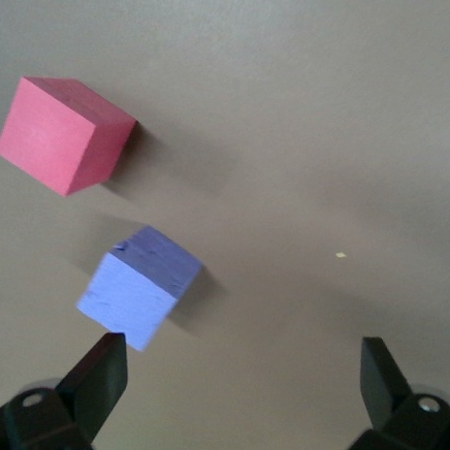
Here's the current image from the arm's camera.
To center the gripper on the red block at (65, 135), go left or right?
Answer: Left
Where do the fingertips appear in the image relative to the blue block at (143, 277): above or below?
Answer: Below
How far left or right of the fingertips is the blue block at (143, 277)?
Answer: Left 80 millimetres
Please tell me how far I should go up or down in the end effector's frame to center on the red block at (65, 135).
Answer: Up 101 millimetres
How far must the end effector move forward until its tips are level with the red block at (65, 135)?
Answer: 112 millimetres
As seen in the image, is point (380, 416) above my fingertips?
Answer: No
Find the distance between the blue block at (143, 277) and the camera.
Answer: 287 millimetres
